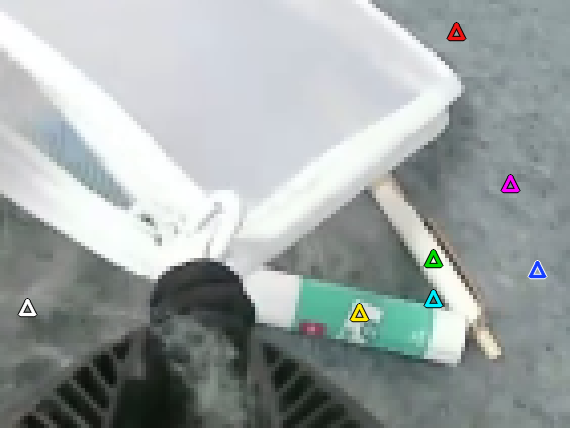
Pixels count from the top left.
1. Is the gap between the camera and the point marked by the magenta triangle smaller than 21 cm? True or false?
False
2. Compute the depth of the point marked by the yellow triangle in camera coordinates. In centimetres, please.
27.6 cm
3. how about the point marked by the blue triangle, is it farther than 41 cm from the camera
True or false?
False
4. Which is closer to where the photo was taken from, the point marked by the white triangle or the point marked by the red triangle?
The point marked by the white triangle
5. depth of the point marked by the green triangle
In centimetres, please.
29.9 cm
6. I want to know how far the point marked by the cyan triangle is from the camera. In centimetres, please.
30.3 cm
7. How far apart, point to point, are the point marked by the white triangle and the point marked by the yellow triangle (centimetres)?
11.9 cm
